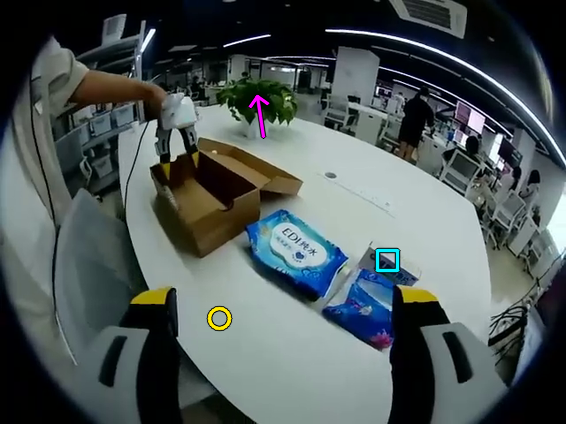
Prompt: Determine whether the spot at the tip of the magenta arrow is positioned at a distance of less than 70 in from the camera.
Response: yes

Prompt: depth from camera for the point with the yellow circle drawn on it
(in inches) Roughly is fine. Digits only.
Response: 9

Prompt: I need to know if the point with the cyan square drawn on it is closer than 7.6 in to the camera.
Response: no

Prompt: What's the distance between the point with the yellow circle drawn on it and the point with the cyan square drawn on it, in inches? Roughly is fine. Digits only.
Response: 12

